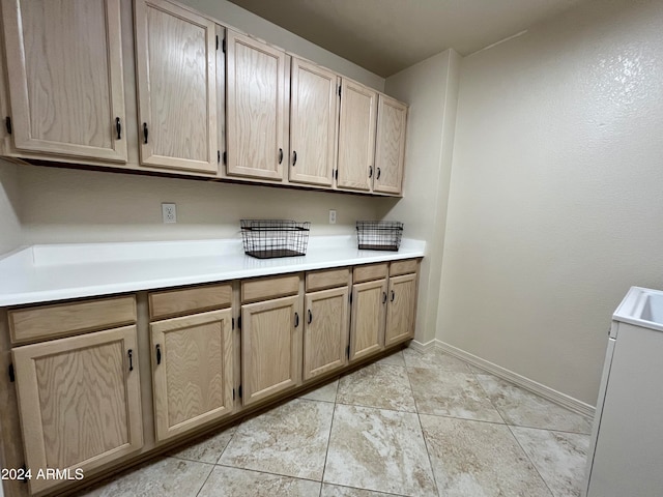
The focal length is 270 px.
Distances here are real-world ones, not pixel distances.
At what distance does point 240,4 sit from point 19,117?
139 centimetres

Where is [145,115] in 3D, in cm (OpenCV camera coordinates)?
(-85, -61, 124)

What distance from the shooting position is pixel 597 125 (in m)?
1.58

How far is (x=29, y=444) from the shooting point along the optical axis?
965 mm

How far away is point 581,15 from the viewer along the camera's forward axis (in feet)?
5.24

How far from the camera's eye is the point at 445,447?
141 cm

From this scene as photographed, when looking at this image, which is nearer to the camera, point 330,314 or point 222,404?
point 222,404

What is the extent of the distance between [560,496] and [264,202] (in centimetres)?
220

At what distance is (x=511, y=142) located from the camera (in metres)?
1.93

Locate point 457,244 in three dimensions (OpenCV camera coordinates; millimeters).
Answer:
(1059, -31, 2273)

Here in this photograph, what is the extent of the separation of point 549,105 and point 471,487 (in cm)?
220

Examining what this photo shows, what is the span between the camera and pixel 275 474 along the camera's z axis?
1229mm

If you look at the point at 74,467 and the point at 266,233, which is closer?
the point at 74,467

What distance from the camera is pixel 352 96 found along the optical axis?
1964mm

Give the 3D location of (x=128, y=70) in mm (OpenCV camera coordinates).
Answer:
(-891, -782, 1188)

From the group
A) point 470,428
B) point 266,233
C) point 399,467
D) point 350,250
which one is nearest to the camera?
point 399,467

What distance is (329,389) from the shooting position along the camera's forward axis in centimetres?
185

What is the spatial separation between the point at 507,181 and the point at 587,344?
45.5 inches

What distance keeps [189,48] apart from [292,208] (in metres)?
1.11

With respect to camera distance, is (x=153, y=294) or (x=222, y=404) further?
(x=222, y=404)

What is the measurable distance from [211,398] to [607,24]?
2.94m

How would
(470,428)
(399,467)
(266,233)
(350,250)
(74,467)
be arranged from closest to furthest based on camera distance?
1. (74,467)
2. (399,467)
3. (470,428)
4. (266,233)
5. (350,250)

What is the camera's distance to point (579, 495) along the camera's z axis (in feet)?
3.89
